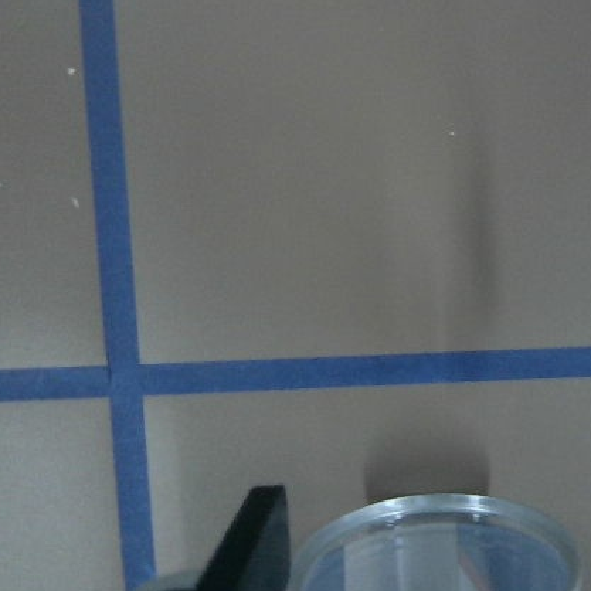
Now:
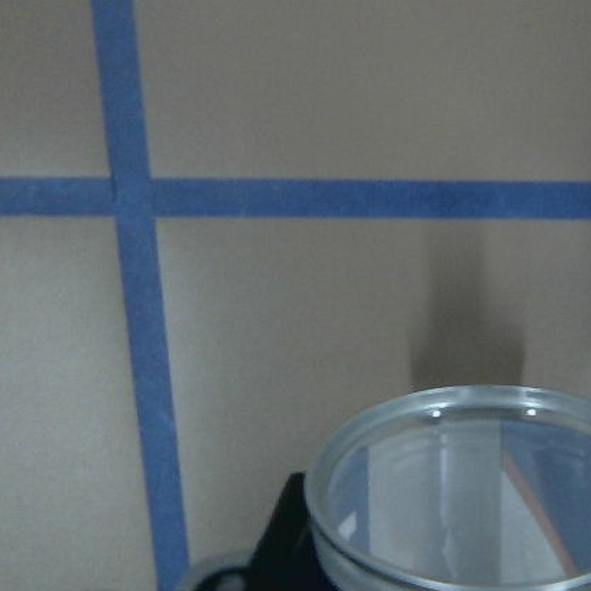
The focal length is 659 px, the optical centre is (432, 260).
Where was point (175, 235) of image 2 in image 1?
[159, 411]
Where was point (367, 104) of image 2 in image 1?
[316, 298]
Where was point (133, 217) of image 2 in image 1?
[124, 397]
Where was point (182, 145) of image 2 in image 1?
[166, 337]
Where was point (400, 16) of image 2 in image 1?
[340, 230]
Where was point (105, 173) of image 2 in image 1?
[102, 362]
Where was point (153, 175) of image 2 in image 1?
[143, 362]
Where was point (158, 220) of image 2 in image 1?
[145, 399]
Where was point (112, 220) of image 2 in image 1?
[107, 400]
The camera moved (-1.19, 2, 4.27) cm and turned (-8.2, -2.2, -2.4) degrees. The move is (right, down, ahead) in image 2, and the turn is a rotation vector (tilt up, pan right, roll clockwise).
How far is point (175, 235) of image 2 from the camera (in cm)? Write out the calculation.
Same point in image 1: (159, 411)
Lens distortion: small
With the camera's turn undone = (159, 411) rotated by (8.2, 2.2, 2.4) degrees = (190, 302)
Parallax in y = 302 - 235 = 67 px
Pixels from centre = 302 - 260 = 42 px
Depth = (focal length · move down - pixels from centre · move ahead) / parallax = (659 · 2 - 42 · 4.27) / 67 = (1318 - 179.34) / 67 = 1138.66 / 67 = 17.0 cm
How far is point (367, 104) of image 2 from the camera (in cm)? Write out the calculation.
Same point in image 1: (316, 298)
Lens distortion: small
With the camera's turn undone = (316, 298) rotated by (8.2, 2.2, 2.4) degrees = (342, 199)
Parallax in y = 199 - 104 = 95 px
Pixels from centre = 199 - 260 = -61 px
Depth = (focal length · move down - pixels from centre · move ahead) / parallax = (659 · 2 - (-61) · 4.27) / 95 = (1318 - (-260.47)) / 95 = 1578.47 / 95 = 16.6 cm
